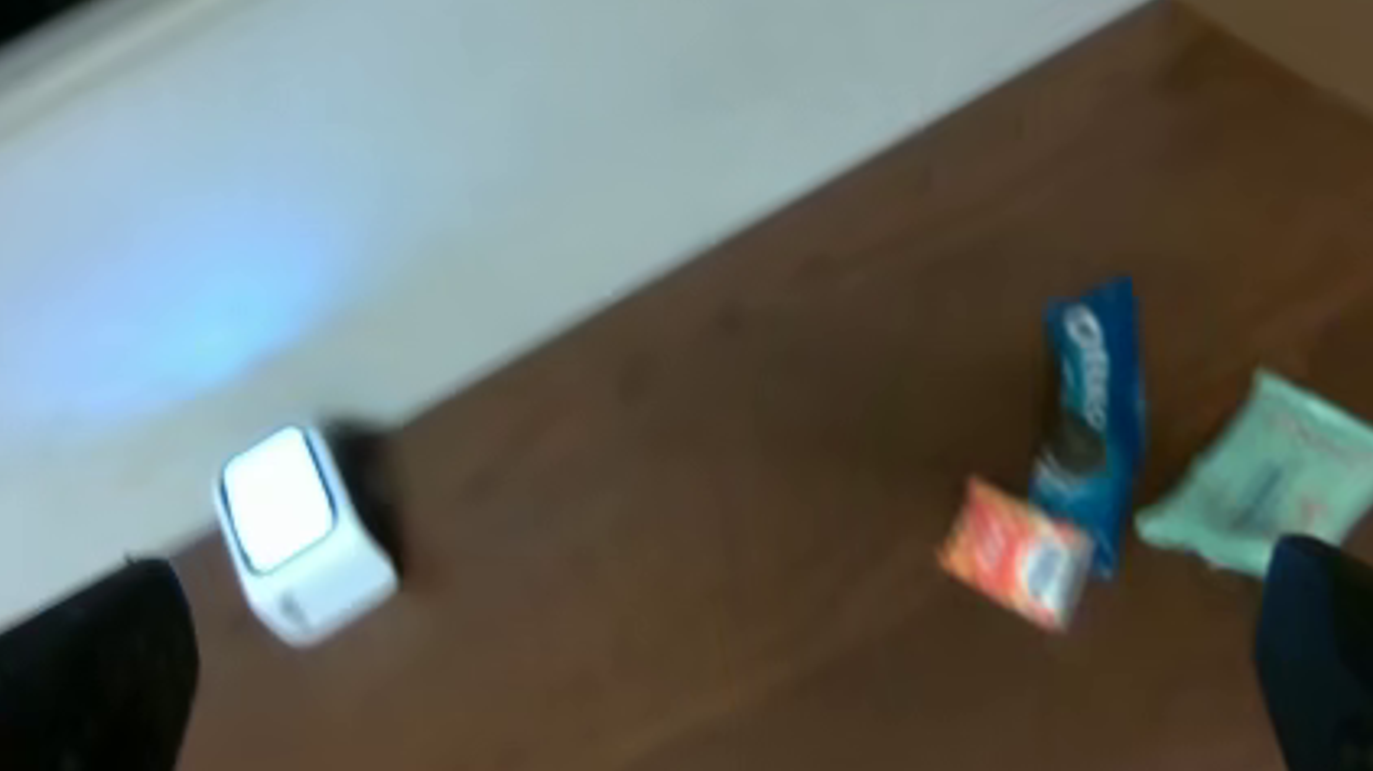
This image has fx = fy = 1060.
Is there more horizontal room between the blue Oreo packet at (x=1088, y=466) and the left edge of the photo than between it and the right edge?
yes
With pixel x increasing to the right, is the orange packet at (x=1016, y=551)'s x-coordinate minus the image centre's x negative or positive?
positive
Which side edge of the image is the blue Oreo packet at (x=1088, y=466) close to, left or right?
right
